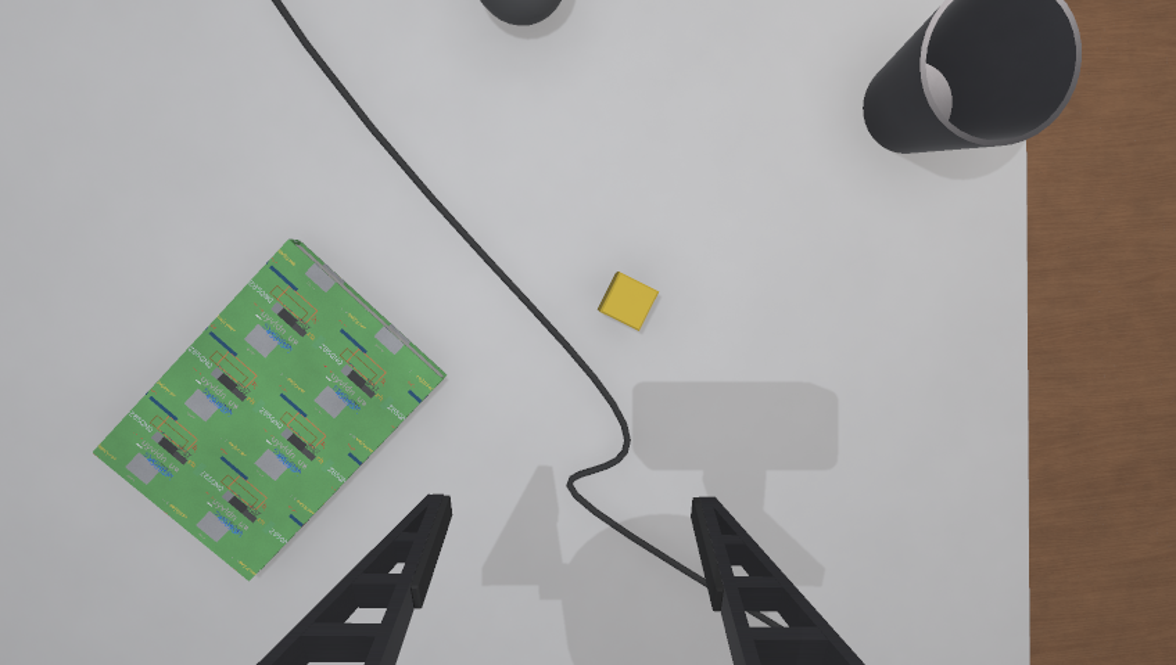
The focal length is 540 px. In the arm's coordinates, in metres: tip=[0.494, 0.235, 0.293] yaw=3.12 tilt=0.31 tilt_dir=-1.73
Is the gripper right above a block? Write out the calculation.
Block: at (627, 301)
Spot straight below the gripper: (568, 382)
Error right in the image: about 0.037 m
Error up in the image: about 0.056 m
Image right, in the arm's axes = (cos(yaw), sin(yaw)) = (cos(3.12), sin(3.12)) = (-1.000, 0.022)
Image up, in the arm's axes = (-sin(yaw), cos(yaw)) = (-0.022, -1.000)
Move = error right * image right + error up * image up = 0.037 * (-1.000, 0.022) + 0.056 * (-0.022, -1.000) = (-0.038, -0.055) m
Target = tip + move = (0.494, 0.235) + (-0.038, -0.055) = (0.456, 0.180) m
Length of the move = sqrt((-0.038)^2 + (-0.055)^2) = 0.067 m
Lined up (within 0.02 m)? 0.067 >= 0.02, so no
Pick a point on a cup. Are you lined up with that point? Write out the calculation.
Cup: at (976, 76)
Spot straight below the gripper: (568, 382)
Error right in the image: about 0.250 m
Error up in the image: about 0.193 m
Image right, in the arm's axes = (cos(yaw), sin(yaw)) = (cos(3.12), sin(3.12)) = (-1.000, 0.022)
Image up, in the arm's axes = (-sin(yaw), cos(yaw)) = (-0.022, -1.000)
Move = error right * image right + error up * image up = 0.250 * (-1.000, 0.022) + 0.193 * (-0.022, -1.000) = (-0.254, -0.188) m
Target = tip + move = (0.494, 0.235) + (-0.254, -0.188) = (0.240, 0.047) m
Length of the move = sqrt((-0.254)^2 + (-0.188)^2) = 0.316 m
Lined up (within 0.02 m)? 0.316 >= 0.02, so no
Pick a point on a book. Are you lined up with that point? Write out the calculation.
Book: at (271, 410)
Spot straight below the gripper: (568, 382)
Error right in the image: about -0.188 m
Error up in the image: about -0.014 m
Image right, in the arm's axes = (cos(yaw), sin(yaw)) = (cos(3.12), sin(3.12)) = (-1.000, 0.022)
Image up, in the arm's axes = (-sin(yaw), cos(yaw)) = (-0.022, -1.000)
Move = error right * image right + error up * image up = -0.188 * (-1.000, 0.022) + (-0.014) * (-0.022, -1.000) = (0.188, 0.010) m
Target = tip + move = (0.494, 0.235) + (0.188, 0.010) = (0.682, 0.245) m
Length of the move = sqrt(0.188^2 + 0.010^2) = 0.188 m
Lined up (within 0.02 m)? 0.188 >= 0.02, so no
